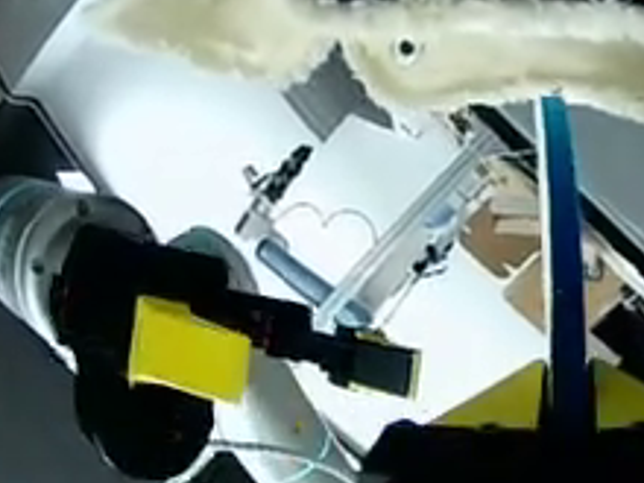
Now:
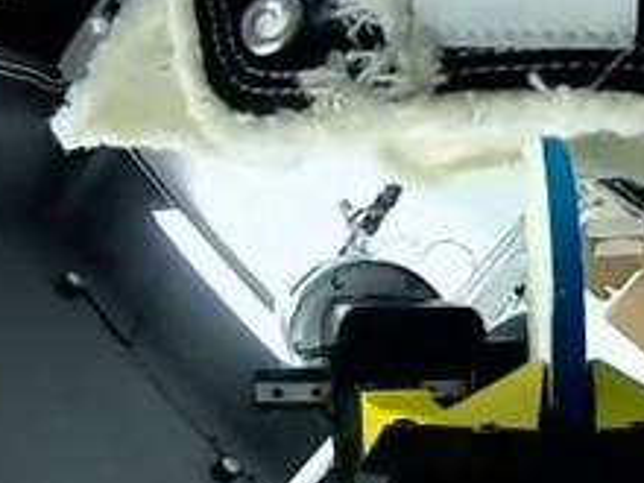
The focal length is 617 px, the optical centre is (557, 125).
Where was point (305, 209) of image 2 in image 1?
[212, 173]
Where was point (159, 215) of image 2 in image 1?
[63, 177]
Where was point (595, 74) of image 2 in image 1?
out of view
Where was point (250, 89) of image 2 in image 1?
out of view
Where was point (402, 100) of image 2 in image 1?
out of view
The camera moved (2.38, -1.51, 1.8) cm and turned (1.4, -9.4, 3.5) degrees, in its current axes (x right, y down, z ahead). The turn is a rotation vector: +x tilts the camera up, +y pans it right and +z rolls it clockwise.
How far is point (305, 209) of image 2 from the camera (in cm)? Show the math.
Same point in image 1: (212, 173)
Lens distortion: too large to triangulate
Depth ~ 304.8 cm
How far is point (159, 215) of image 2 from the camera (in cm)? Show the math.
Same point in image 1: (63, 177)
Lens distortion: too large to triangulate
Depth ~ 291.3 cm
